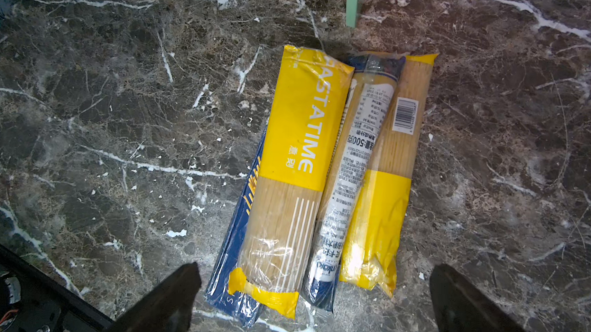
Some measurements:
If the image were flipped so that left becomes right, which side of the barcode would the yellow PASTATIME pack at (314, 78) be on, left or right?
right
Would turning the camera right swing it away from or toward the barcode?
toward
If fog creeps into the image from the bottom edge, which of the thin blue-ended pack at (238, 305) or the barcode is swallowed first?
the thin blue-ended pack
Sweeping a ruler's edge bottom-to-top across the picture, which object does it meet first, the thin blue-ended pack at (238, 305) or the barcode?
the thin blue-ended pack
